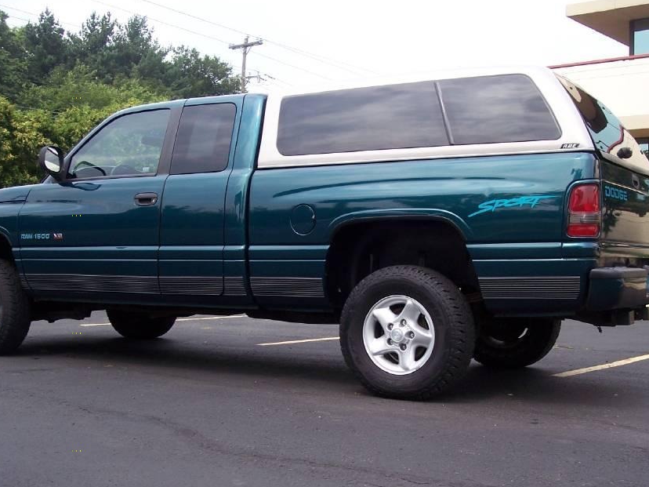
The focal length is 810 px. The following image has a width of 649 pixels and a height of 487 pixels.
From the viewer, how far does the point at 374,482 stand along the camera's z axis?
3.46 metres

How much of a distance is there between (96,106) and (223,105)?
42397mm

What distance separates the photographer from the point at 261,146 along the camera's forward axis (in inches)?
224

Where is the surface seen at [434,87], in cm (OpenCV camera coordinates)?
(71, -101, 521)

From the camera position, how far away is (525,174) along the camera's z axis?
4616 millimetres

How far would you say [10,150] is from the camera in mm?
15041

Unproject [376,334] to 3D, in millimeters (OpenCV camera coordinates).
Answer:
(332, 579, 5134)

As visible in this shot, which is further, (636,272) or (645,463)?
(636,272)

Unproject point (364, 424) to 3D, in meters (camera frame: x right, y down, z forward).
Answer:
(0.22, 1.00, 4.44)

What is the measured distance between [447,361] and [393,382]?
1.29 ft

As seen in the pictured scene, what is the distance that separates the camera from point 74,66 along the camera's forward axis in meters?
58.6

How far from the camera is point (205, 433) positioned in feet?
13.9

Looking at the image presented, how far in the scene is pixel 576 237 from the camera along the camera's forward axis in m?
4.53

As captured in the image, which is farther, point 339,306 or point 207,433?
point 339,306

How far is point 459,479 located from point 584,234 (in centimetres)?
171

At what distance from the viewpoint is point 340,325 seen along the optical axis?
5100 mm

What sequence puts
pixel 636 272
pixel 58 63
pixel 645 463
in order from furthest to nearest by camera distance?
pixel 58 63, pixel 636 272, pixel 645 463

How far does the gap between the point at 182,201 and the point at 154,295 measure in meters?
0.77

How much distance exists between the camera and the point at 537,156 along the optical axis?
4628mm

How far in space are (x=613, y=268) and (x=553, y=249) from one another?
382 mm

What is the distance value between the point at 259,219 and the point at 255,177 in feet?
1.01

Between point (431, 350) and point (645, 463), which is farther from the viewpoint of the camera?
point (431, 350)

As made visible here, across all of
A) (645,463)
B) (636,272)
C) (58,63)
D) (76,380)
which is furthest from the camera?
(58,63)
